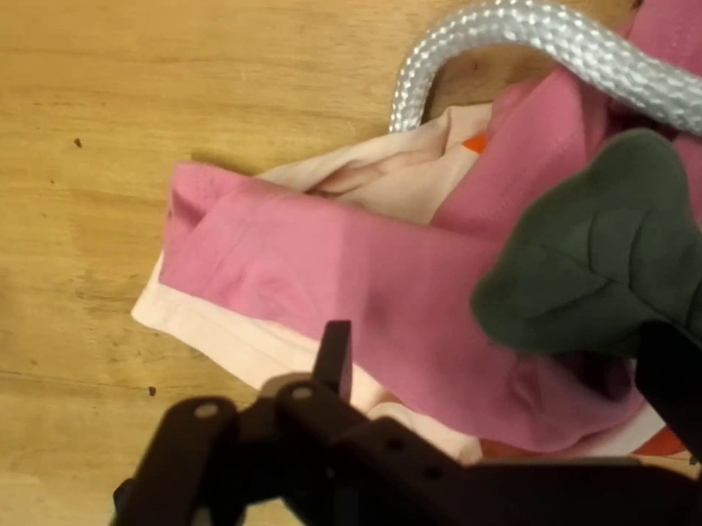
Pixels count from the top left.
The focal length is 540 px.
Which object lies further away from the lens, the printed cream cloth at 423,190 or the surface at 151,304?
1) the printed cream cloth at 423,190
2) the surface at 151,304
2
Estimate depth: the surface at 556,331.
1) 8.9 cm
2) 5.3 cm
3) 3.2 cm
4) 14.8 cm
4
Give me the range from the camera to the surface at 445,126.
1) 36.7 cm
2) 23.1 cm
2
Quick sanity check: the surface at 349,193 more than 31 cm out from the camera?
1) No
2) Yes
1
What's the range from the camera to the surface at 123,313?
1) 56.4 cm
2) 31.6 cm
2
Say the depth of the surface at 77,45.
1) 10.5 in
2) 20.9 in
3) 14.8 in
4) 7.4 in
1
